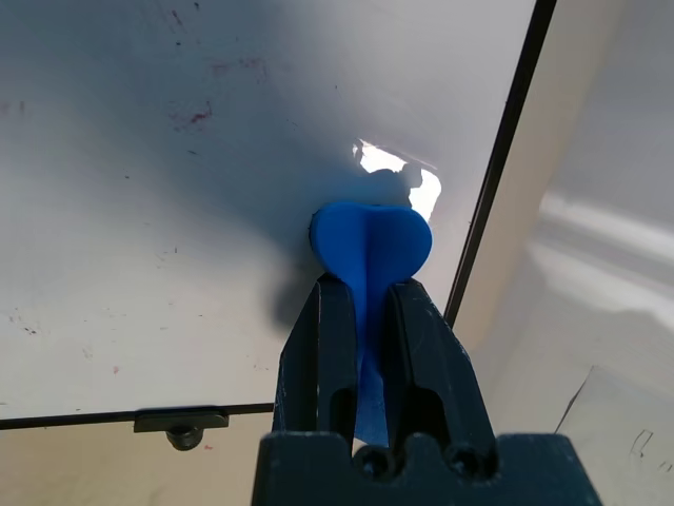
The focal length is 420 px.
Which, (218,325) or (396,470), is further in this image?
(218,325)

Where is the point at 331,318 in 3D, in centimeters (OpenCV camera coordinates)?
(0.0, 1.5, 9.6)

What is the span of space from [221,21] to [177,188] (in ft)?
0.16

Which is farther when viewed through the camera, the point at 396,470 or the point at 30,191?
the point at 30,191

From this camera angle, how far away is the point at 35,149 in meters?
0.11

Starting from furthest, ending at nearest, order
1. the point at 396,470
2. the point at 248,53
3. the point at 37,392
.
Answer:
the point at 37,392
the point at 248,53
the point at 396,470

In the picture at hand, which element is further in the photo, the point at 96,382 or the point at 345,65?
the point at 96,382

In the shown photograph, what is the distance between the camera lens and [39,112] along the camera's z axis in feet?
0.35

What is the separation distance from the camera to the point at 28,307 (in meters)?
0.13

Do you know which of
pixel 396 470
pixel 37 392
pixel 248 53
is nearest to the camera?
pixel 396 470

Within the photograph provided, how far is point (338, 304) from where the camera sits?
101 mm

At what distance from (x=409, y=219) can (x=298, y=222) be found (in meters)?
0.04

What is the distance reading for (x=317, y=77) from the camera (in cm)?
11.3

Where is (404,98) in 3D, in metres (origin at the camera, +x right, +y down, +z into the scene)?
(0.021, -0.045, 0.120)

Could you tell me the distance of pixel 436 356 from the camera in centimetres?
8.7

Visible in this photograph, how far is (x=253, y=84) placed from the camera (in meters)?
0.11

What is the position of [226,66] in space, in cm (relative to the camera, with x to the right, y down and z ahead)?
(-2.7, -4.9, 10.8)

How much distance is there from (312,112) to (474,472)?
0.10 metres

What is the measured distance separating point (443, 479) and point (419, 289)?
0.06 m

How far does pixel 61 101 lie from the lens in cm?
10.6

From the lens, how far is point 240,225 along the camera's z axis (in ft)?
0.44

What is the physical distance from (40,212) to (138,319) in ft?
0.16

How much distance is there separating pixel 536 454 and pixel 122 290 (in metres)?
0.13
